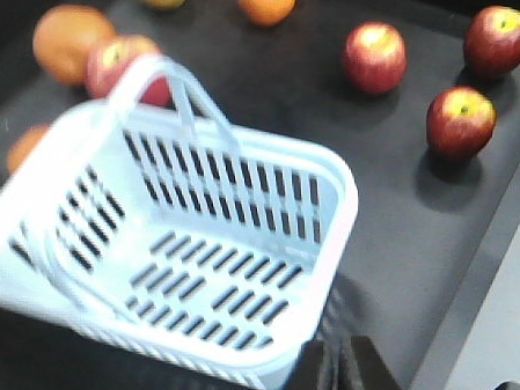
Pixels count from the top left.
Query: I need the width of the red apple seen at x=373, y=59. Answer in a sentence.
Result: The real-world width of the red apple seen at x=373, y=59 is close to 0.074 m.
